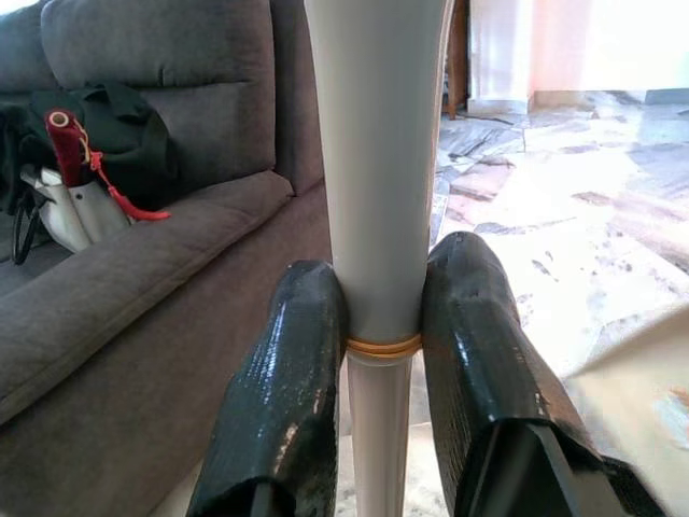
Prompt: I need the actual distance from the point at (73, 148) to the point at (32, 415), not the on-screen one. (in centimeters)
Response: Best guess: 38 cm.

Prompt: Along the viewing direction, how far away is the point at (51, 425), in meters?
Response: Roughly 0.57 m.

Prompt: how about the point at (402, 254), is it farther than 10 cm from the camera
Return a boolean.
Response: false

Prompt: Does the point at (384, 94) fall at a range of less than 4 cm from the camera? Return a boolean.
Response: false

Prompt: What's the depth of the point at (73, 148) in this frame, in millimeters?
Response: Close to 661 mm.

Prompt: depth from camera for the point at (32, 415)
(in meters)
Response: Estimated at 0.55 m.

